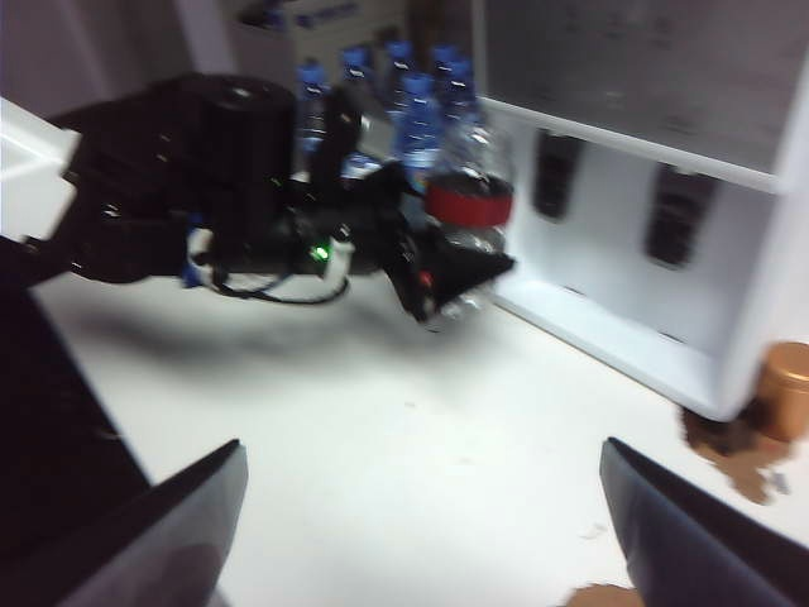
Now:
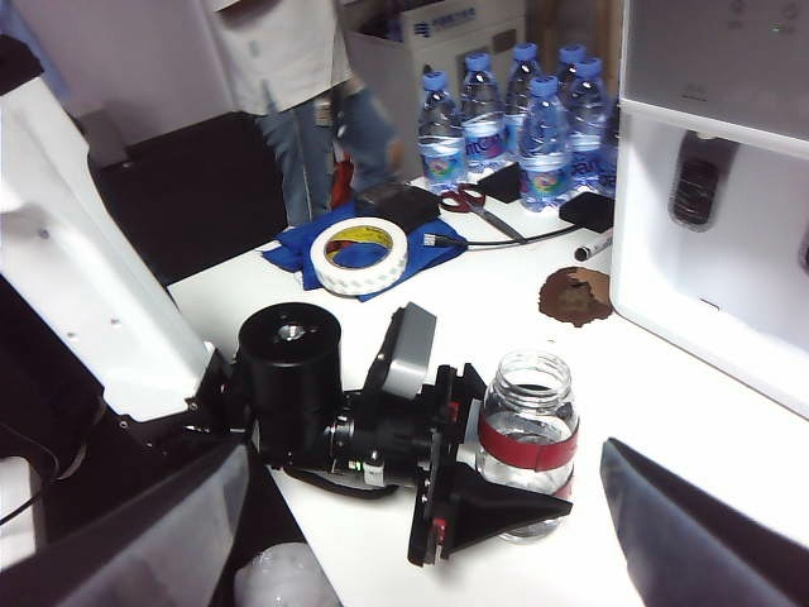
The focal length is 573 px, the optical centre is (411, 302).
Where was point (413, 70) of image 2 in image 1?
[295, 61]
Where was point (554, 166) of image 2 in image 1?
[432, 162]
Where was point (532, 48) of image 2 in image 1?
[406, 45]
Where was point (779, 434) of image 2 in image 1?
[634, 407]
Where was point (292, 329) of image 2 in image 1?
moved
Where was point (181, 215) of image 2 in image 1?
hidden
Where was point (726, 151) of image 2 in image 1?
[574, 148]
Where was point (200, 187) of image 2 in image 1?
hidden
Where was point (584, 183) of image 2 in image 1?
hidden
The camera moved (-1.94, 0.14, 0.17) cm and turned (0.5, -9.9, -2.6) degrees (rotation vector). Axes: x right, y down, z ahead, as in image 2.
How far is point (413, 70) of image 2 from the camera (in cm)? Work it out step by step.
In image 1: (295, 61)
Lens distortion: small
Without the rotation = (295, 61) rotated by (-0.5, 9.9, 2.6) degrees = (406, 68)
Disparity in x = 406 − 413 = -7 px, too small to triangulate
Depth ≈ 195.6 cm
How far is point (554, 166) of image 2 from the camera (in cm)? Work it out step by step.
In image 1: (432, 162)
Lens distortion: small
Without the rotation = (432, 162) rotated by (-0.5, 9.9, 2.6) degrees = (539, 168)
Disparity in x = 539 − 554 = -15 px
Pixels from centre = 539 − 411 = 128 px
Depth = (focal length × move right − pixels from centre × move ahead) ÷ disparity = (573 × (-1.94) − 128 × 0.17) ÷ (-15) = (-1111.62 − 21.76) ÷ (-15) = -1133.38 ÷ (-15) = 75.6 cm
